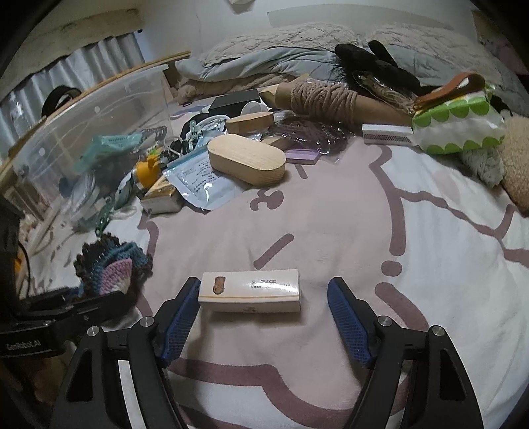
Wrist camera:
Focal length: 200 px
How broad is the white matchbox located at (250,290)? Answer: 2.3 cm
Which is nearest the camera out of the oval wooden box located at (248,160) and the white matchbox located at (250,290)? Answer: the white matchbox
